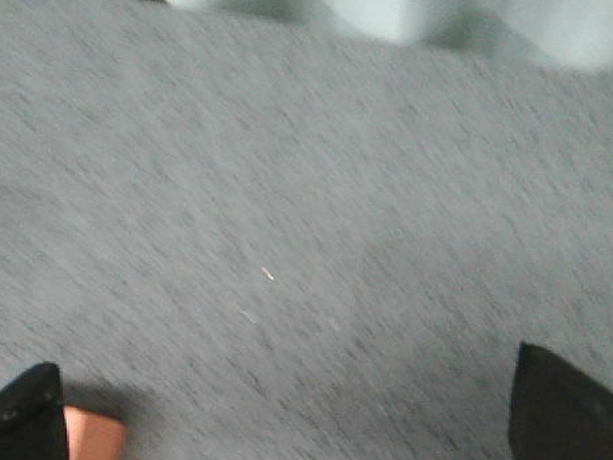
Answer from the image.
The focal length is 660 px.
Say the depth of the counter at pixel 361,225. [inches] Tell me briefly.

From the viewpoint of this photo, the counter at pixel 361,225 is 14.6 inches away.

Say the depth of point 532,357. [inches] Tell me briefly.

From the viewpoint of this photo, point 532,357 is 4.3 inches away.

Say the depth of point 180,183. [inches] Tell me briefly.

From the viewpoint of this photo, point 180,183 is 15.1 inches away.

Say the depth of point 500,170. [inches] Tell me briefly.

From the viewpoint of this photo, point 500,170 is 15.0 inches away.

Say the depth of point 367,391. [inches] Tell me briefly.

From the viewpoint of this photo, point 367,391 is 13.2 inches away.

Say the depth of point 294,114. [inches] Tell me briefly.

From the viewpoint of this photo, point 294,114 is 15.7 inches away.

